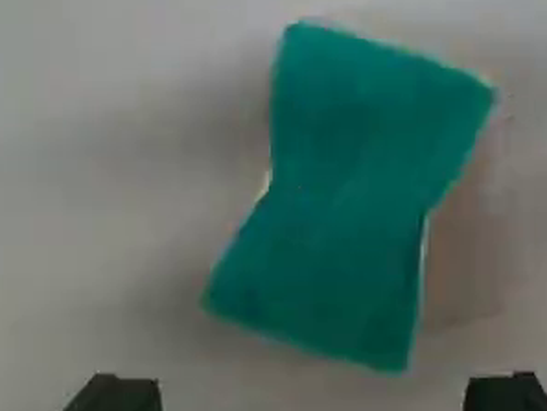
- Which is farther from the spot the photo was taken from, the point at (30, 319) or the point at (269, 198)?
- The point at (30, 319), by depth.
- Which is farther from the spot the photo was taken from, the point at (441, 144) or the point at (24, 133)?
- The point at (24, 133), by depth.
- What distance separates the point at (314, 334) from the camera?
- 237 millimetres from the camera.
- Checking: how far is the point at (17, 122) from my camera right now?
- The camera is 265 millimetres from the point at (17, 122).
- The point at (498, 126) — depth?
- 245 millimetres from the camera.
